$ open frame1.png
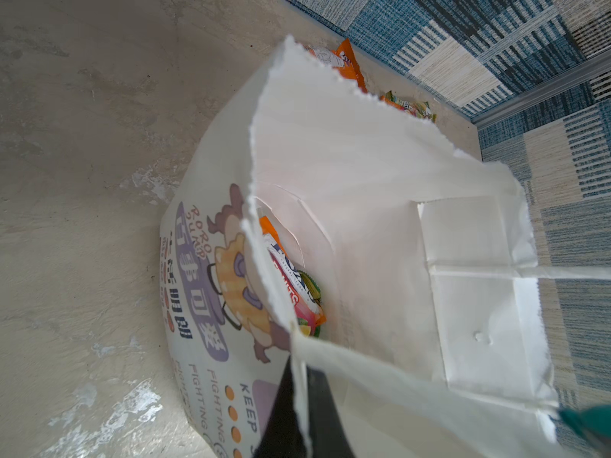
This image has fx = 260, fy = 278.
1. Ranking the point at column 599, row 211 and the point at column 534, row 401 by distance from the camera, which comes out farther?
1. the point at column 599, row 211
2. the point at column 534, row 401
1.
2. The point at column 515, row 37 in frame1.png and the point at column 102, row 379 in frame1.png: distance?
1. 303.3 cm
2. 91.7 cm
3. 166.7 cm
2.
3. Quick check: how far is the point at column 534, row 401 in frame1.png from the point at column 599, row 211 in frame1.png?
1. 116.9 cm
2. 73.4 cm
2.
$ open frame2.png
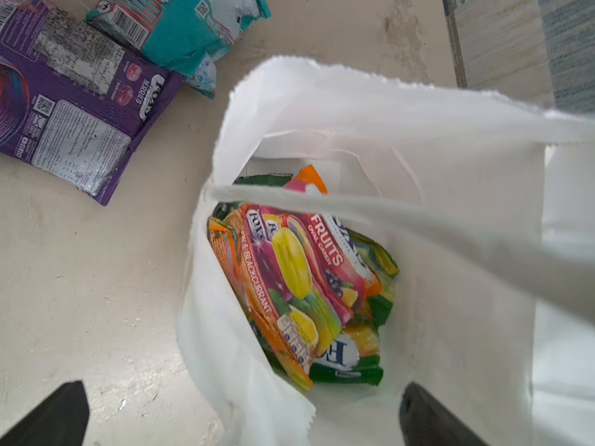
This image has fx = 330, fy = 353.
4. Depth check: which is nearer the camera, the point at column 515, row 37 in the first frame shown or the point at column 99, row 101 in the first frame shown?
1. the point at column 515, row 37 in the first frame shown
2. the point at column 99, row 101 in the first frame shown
2.
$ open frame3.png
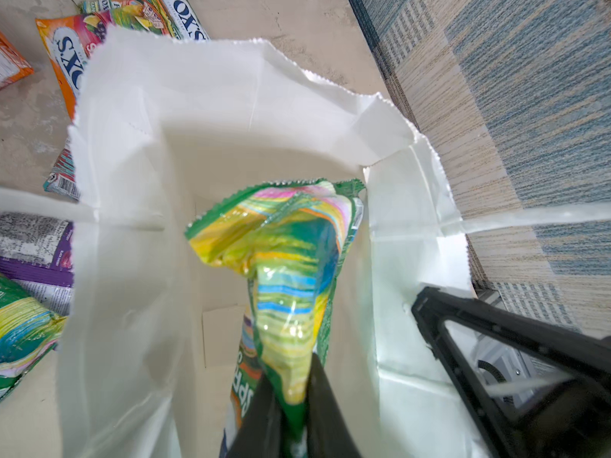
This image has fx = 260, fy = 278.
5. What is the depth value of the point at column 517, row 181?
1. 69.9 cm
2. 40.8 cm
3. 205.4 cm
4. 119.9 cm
2.
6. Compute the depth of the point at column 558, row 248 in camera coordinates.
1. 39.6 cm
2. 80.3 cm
1.
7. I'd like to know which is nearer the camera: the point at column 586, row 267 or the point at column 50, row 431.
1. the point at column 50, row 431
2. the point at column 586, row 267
1.
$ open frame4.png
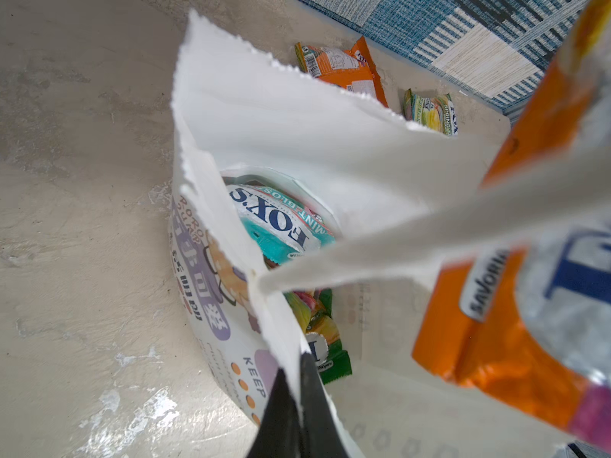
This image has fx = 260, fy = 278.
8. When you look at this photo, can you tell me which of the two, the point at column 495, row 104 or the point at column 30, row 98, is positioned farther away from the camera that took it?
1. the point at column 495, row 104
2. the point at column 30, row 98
1.
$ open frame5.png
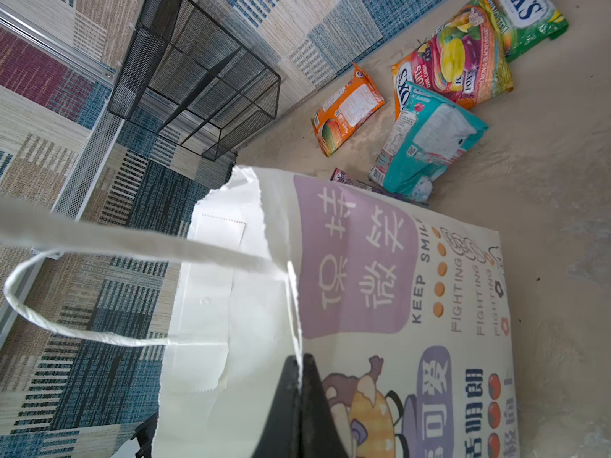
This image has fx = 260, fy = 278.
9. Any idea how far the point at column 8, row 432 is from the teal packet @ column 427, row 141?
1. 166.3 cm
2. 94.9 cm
2.
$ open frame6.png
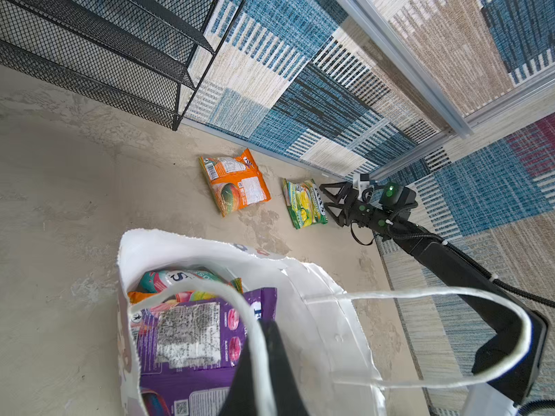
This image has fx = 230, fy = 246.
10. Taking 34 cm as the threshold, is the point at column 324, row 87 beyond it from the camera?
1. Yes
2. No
1.
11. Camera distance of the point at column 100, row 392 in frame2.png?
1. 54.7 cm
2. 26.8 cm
2.
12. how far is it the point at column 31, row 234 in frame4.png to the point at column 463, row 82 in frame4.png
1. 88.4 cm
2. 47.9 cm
1.
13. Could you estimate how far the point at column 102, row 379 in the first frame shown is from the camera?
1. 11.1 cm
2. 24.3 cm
2.
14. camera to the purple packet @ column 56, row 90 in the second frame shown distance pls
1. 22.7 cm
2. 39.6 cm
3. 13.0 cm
1.
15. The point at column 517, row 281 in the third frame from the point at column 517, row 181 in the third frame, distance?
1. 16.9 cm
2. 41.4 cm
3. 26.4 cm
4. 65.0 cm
1.
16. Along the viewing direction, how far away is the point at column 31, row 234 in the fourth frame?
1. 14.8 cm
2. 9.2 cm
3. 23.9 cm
3.
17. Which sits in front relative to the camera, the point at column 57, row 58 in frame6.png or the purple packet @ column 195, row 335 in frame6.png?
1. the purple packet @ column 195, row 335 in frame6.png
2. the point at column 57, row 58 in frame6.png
1.
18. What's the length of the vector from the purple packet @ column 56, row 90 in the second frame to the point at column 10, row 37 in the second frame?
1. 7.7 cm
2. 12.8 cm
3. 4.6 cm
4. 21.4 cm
3.
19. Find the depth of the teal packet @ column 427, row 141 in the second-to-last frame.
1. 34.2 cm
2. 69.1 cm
1.
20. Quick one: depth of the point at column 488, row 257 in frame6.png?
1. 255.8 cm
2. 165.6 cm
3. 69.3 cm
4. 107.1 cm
3.
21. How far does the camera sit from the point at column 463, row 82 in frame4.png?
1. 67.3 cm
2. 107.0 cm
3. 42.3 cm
1.
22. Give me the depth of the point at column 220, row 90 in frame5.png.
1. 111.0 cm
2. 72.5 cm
2.
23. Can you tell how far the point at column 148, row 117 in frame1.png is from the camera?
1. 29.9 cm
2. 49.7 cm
1.
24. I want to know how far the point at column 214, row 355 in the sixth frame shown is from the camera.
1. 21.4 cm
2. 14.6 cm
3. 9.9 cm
1.
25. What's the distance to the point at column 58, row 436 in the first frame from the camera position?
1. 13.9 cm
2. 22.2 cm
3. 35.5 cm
2.
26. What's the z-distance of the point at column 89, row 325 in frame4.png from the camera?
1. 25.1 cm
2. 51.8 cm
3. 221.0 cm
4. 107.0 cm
1.
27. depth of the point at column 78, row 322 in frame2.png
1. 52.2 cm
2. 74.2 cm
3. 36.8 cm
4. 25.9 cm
4.
